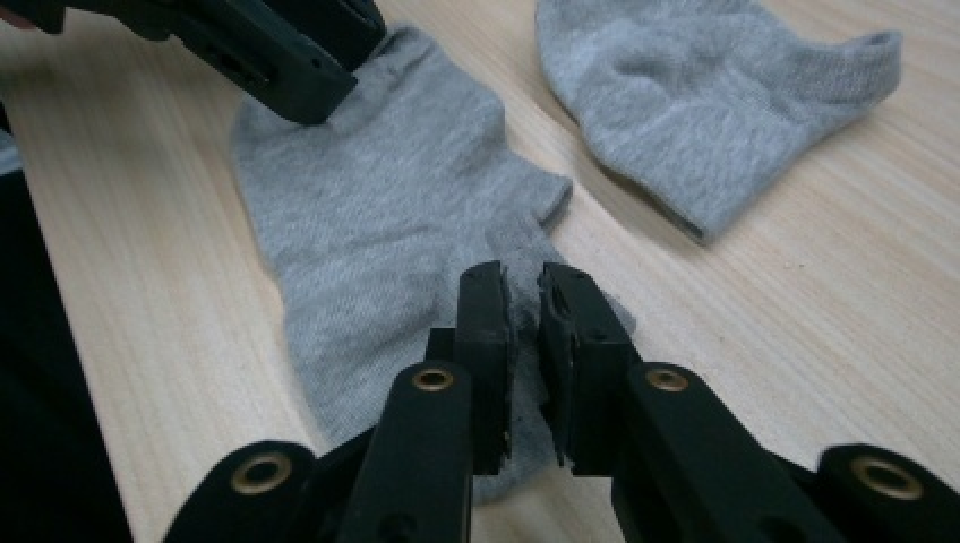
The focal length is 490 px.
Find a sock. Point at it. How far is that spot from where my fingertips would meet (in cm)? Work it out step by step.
Where the fingertips would meet: at (517, 309), depth: about 11.2 cm
Sock: at (374, 216), depth: about 13.3 cm
Ahead = object depth - fingertip depth = 13.3 - 11.2 = 2.1 cm
Right of the fingertips: about -3.7 cm
Down from the fingertips: about -2.4 cm
Total distance = sqrt(ahead^2 + right^2 + down^2) = sqrt(2.1^2 + (-3.7)^2 + (-2.4)^2) = 4.9 cm
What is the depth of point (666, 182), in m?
0.125
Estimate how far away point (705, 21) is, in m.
0.150
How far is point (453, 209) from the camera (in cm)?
12.8
